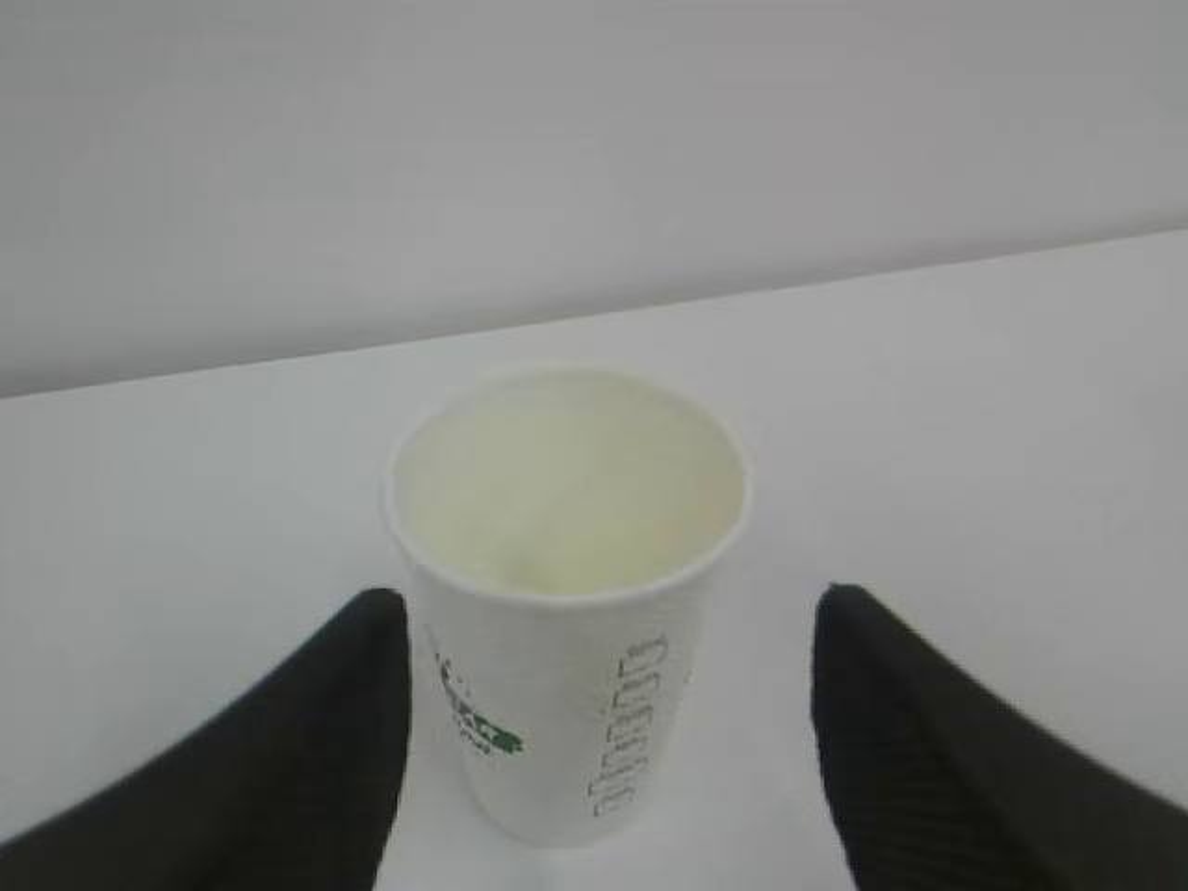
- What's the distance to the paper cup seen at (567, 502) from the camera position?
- Somewhere near 26.5 centimetres.
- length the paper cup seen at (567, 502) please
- Somewhere around 11.5 centimetres.
